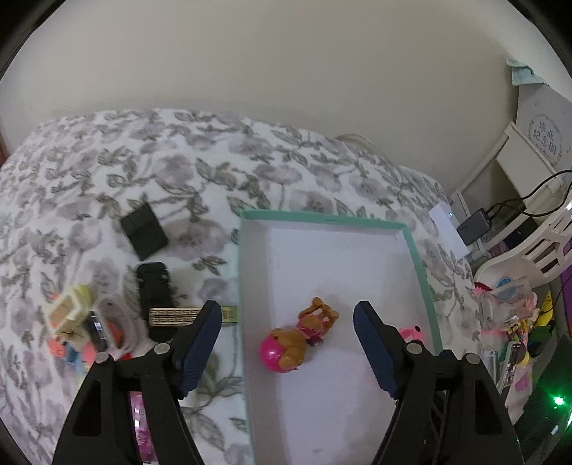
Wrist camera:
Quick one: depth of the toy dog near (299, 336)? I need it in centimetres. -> around 17.2 cm
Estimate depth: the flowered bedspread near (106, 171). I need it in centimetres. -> around 26.3 cm
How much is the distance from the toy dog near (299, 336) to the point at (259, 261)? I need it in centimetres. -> around 9.7 cm
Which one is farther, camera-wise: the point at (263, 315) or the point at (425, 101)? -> the point at (425, 101)
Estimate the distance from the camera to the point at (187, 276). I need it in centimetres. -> around 21.4 cm
